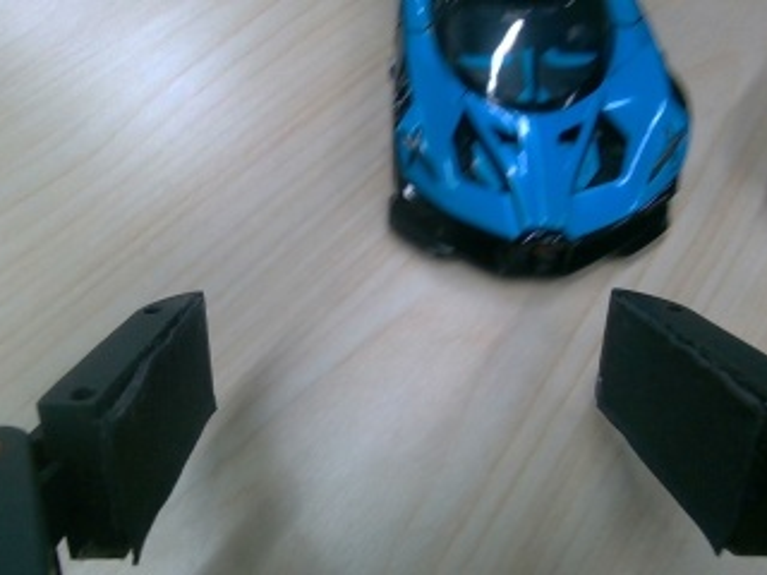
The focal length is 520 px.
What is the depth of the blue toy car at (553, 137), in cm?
11.4
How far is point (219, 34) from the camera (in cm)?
17.6
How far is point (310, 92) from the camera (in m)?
0.16
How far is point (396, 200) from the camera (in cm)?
12.5
